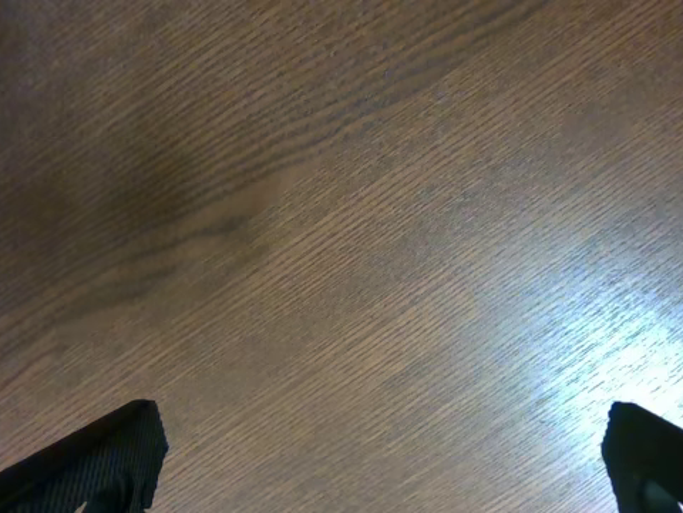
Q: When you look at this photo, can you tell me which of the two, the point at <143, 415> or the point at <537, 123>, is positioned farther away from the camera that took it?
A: The point at <537, 123>.
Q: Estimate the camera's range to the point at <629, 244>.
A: 206 mm.
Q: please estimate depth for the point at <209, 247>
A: 210 mm.
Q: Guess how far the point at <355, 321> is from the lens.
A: 211 mm.
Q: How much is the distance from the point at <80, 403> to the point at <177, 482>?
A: 56 mm.
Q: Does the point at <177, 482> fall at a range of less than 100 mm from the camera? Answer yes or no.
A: No.
